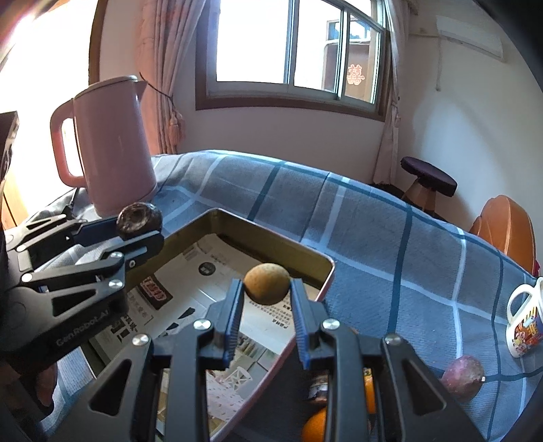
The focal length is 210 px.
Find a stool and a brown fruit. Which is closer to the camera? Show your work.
Stool: at (432, 180), depth ≈ 131.3 cm
Brown fruit: at (266, 283), depth ≈ 11.2 cm
Depths: 11.2 < 131.3
Answer: brown fruit
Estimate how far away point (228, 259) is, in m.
0.230
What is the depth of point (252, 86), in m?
1.007
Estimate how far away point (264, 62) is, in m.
0.970
